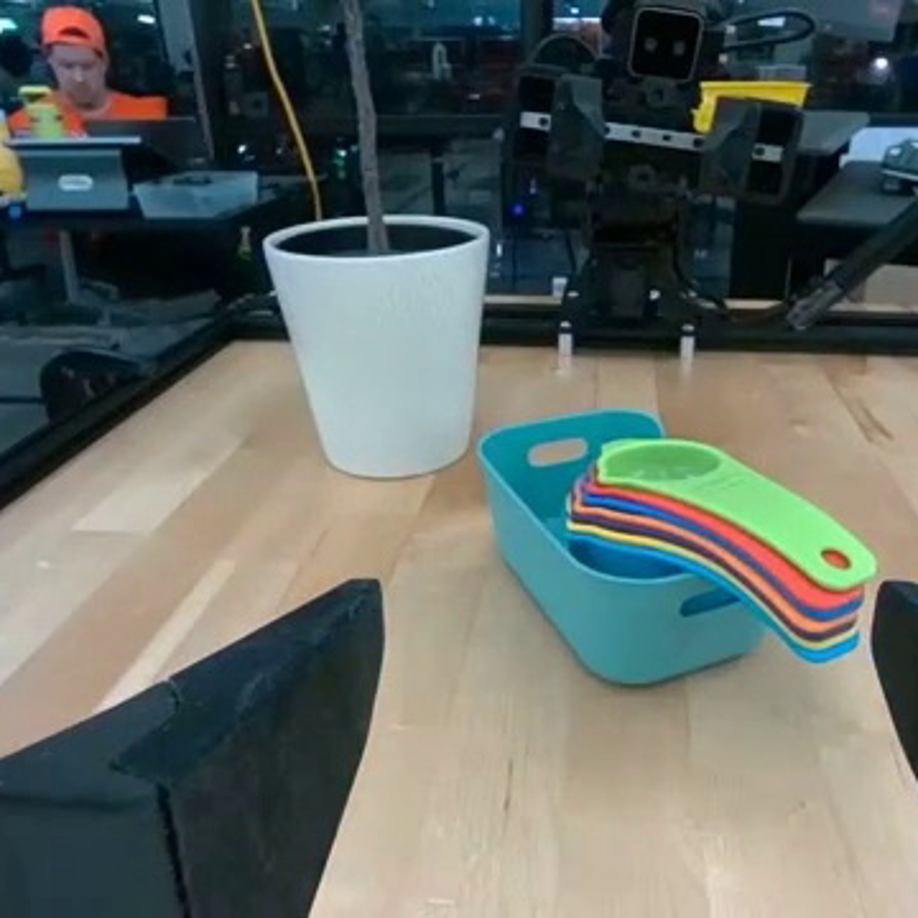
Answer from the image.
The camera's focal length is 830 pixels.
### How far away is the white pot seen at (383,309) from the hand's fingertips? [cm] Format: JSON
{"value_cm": 37.3}

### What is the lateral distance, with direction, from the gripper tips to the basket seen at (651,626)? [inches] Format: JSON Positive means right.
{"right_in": 1.2}

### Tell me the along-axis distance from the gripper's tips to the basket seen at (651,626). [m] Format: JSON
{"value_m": 0.188}

